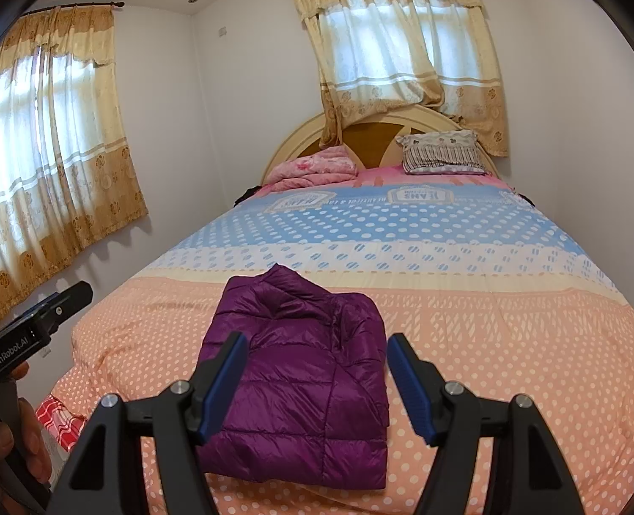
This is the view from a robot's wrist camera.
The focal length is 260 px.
Query: Find the depth of the point at (302, 132). Use feet. A rough figure will do.
Result: approximately 6 ft
Query: If I'm looking through this camera, how far away is the point at (209, 167)? Use feet. A rough figure will do.
Result: approximately 7 ft
Query: Work out how far the point at (168, 168) is from the camera's viewpoint. Use feet. A rough figure will do.
Result: approximately 6 ft
Query: What is the true 3D distance from the point at (149, 87) to the purple puffer jacket at (304, 374)? Use feet. A rough figure will do.
Result: approximately 7 ft
Query: What's the distance from my viewpoint to the point at (156, 233)? Use feet. A rough figure will do.
Result: approximately 6 ft
Query: What is the distance between the point at (302, 132) and the point at (199, 157), measured point to point? Use feet. A rough figure will do.
Result: approximately 3 ft
Query: I want to know how far the point at (393, 393) is from the camera. Use feet. A rough figure will do.
Result: approximately 1 ft
Query: What's the depth to the point at (199, 157)? Use feet. A rough figure will do.
Result: approximately 7 ft
